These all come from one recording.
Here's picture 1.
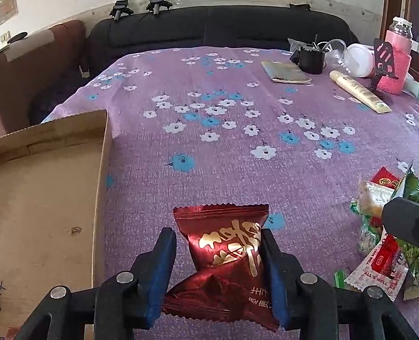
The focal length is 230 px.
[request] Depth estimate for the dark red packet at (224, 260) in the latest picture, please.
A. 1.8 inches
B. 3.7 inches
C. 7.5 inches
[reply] B
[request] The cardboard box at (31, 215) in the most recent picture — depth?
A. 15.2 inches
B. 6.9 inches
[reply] B
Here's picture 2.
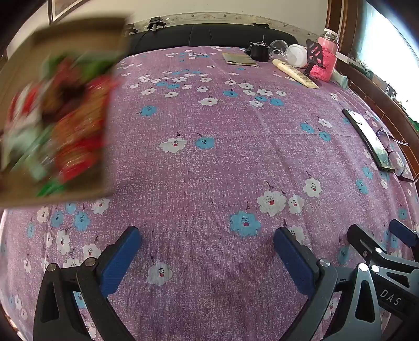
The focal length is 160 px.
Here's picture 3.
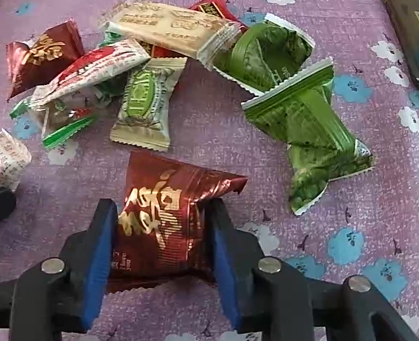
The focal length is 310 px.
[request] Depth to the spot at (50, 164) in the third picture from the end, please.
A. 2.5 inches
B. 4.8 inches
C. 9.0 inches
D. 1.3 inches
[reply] C
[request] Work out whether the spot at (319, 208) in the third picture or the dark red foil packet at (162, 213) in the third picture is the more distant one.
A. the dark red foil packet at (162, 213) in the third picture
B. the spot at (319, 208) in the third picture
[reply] B
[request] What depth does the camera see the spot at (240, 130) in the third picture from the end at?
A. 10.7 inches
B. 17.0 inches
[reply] A
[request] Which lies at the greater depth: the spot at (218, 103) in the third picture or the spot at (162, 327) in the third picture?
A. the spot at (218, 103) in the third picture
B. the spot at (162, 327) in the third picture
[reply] A
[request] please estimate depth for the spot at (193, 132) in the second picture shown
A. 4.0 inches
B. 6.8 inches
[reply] B
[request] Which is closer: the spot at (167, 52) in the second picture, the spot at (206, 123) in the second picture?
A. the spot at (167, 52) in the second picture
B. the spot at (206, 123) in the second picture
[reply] B
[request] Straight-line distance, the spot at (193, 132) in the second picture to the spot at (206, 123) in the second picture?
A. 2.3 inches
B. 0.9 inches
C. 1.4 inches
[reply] B
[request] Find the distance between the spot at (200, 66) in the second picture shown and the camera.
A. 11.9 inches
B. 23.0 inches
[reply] A
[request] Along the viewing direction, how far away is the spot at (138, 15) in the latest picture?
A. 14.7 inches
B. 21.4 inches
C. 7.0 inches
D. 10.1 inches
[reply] C
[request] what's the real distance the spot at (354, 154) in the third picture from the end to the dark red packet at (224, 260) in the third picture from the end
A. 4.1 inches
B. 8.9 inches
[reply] B
